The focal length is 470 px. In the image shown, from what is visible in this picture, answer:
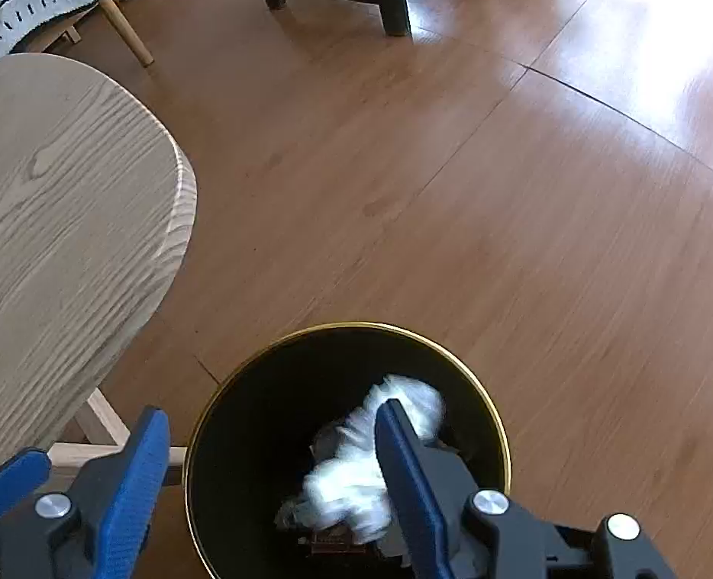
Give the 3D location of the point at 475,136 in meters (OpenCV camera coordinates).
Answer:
(0.212, -0.260, 0.758)

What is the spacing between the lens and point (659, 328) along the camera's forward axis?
1.848 feet

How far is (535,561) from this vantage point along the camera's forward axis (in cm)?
6.3

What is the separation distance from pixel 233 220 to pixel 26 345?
0.612 meters

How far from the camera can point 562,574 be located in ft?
0.226

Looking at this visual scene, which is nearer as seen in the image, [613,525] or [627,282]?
[613,525]

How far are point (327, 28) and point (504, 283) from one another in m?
0.738

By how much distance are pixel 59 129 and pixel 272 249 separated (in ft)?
1.569

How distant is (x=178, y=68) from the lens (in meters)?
1.039

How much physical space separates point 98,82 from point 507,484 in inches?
15.98

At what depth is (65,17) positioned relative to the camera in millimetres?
767

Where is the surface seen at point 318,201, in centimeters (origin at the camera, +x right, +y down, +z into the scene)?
(-6.0, -14.4, 75.7)

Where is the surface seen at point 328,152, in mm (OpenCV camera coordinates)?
(-44, -242, 801)

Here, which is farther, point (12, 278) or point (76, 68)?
point (76, 68)

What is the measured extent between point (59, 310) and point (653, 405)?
65.4 centimetres

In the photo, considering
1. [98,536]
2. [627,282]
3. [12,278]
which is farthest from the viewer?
[627,282]

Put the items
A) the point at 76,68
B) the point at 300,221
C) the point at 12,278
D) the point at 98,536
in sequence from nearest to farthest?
the point at 98,536, the point at 12,278, the point at 76,68, the point at 300,221

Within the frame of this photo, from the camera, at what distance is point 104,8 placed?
2.885 feet

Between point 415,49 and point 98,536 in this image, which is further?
point 415,49

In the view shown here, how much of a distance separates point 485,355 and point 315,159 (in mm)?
443

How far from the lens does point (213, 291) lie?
0.718 m

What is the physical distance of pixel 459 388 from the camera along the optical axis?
0.343 meters

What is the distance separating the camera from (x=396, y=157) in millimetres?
768
